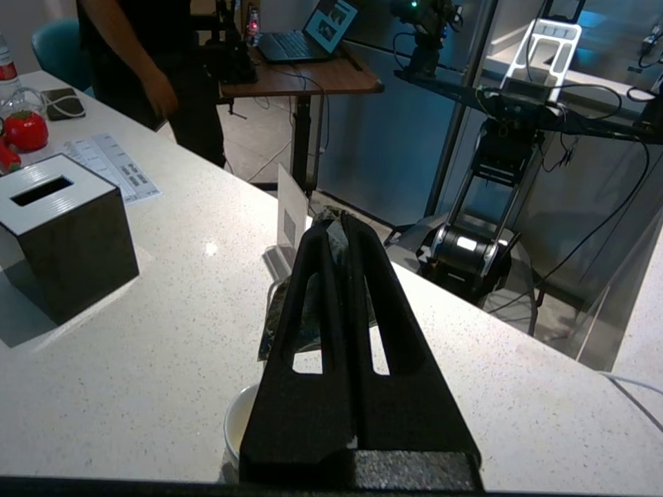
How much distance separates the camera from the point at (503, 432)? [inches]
I'd estimate 20.0 inches.
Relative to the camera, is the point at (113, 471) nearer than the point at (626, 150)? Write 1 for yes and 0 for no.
1
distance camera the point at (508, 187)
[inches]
Somewhere near 51.8 inches.
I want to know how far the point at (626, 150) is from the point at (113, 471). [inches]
Best guess: 55.8 inches.
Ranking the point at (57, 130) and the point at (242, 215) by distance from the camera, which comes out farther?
The point at (57, 130) is more distant.
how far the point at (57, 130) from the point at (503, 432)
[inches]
It's about 41.7 inches.
